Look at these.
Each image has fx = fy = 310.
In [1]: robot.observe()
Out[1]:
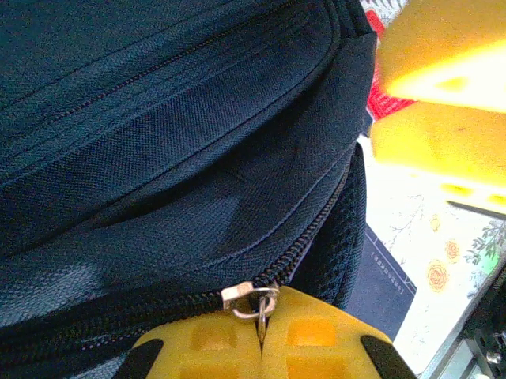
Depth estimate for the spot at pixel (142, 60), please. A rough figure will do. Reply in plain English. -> The picture puts the spot at pixel (142, 60) at a depth of 10 centimetres.
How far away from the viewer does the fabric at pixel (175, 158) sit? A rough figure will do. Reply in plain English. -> Measured from the camera, the fabric at pixel (175, 158) is 10 centimetres away.
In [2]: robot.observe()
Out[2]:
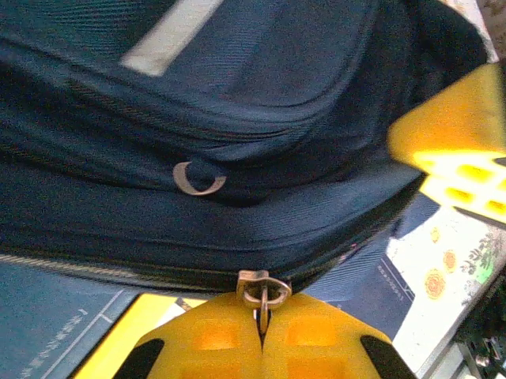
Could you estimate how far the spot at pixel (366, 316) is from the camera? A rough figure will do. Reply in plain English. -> Seen from the camera, the spot at pixel (366, 316) lies at a depth of 27 centimetres.
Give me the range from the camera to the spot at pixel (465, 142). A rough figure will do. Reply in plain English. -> Measured from the camera, the spot at pixel (465, 142) is 9 centimetres away.
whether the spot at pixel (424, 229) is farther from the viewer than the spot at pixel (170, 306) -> Yes
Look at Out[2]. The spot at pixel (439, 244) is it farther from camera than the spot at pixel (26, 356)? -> Yes
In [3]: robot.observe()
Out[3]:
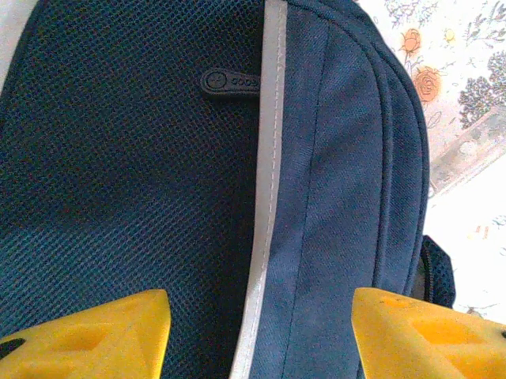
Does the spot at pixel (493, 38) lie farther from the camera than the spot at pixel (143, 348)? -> Yes
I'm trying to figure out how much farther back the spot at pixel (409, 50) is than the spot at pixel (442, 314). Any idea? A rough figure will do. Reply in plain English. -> The distance from the camera to the spot at pixel (409, 50) exceeds that to the spot at pixel (442, 314) by 18 centimetres.
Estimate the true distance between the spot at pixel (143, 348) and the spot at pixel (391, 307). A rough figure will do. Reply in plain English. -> The 3D distance between the spot at pixel (143, 348) and the spot at pixel (391, 307) comes to 6 centimetres.
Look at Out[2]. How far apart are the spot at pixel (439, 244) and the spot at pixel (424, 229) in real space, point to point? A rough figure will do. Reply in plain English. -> In the real scene, the spot at pixel (439, 244) and the spot at pixel (424, 229) are separated by 3 centimetres, point to point.
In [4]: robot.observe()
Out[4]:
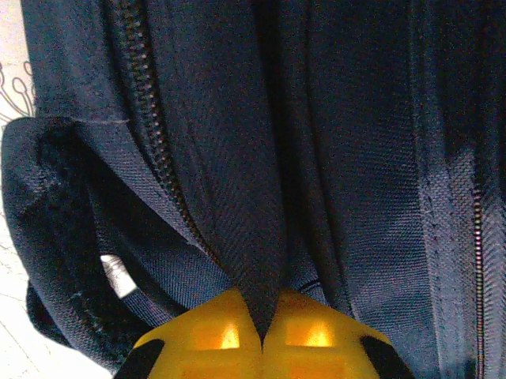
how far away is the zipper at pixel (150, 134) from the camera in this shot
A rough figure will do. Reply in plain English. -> Judging by eye, the zipper at pixel (150, 134) is 8 centimetres from the camera.
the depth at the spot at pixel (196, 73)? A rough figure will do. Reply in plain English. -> Seen from the camera, the spot at pixel (196, 73) lies at a depth of 7 centimetres.
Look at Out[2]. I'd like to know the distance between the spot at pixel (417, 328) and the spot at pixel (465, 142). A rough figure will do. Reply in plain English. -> The spot at pixel (465, 142) lies at a distance from the spot at pixel (417, 328) of about 29 centimetres.
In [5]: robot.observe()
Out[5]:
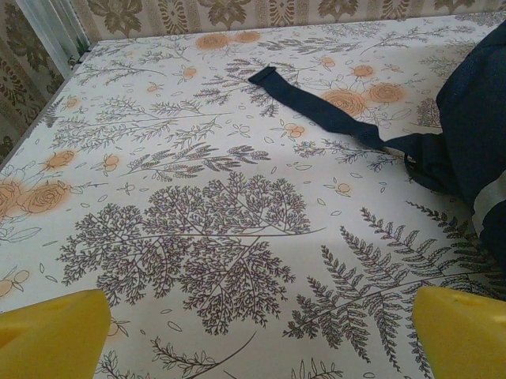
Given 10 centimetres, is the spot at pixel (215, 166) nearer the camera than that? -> No
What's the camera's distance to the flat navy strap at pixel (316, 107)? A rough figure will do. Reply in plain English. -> The estimated depth of the flat navy strap at pixel (316, 107) from the camera is 26 centimetres.
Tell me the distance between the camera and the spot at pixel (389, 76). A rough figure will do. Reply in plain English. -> The depth of the spot at pixel (389, 76) is 28 centimetres.
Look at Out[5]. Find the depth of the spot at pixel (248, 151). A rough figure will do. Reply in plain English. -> Along the camera's viewing axis, the spot at pixel (248, 151) is 23 centimetres out.
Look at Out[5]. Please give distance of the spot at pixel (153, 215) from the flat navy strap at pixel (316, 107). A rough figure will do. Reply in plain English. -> From the spot at pixel (153, 215) to the flat navy strap at pixel (316, 107) it is 15 centimetres.
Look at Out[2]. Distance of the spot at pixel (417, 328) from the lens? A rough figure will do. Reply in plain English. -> The distance from the camera to the spot at pixel (417, 328) comes out to 31 centimetres.
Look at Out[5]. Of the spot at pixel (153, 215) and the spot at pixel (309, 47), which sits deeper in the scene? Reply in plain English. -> Looking at the spot at pixel (153, 215) and the spot at pixel (309, 47), the one further back is the spot at pixel (309, 47).
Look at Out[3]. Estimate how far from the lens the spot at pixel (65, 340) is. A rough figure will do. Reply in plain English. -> The spot at pixel (65, 340) has a depth from the camera of 7 centimetres.
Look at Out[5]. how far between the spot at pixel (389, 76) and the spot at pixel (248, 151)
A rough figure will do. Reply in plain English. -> The distance from the spot at pixel (389, 76) to the spot at pixel (248, 151) is 16 centimetres.
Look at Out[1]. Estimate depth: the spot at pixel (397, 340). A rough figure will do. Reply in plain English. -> Looking through the camera, the spot at pixel (397, 340) is about 27 centimetres away.
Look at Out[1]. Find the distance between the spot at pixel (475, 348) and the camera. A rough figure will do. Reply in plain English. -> The depth of the spot at pixel (475, 348) is 31 centimetres.
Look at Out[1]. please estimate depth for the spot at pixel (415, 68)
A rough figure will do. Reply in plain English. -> The spot at pixel (415, 68) lies at roughly 6 centimetres from the camera.
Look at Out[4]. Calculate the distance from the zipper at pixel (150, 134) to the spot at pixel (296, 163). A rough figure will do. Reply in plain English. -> The actual distance between the zipper at pixel (150, 134) and the spot at pixel (296, 163) is close to 4 centimetres.
